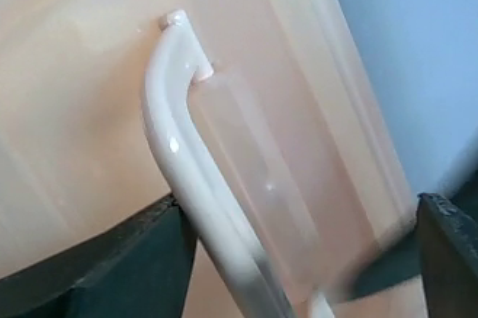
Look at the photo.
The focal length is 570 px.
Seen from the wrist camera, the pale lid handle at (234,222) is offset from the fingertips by 15mm left.
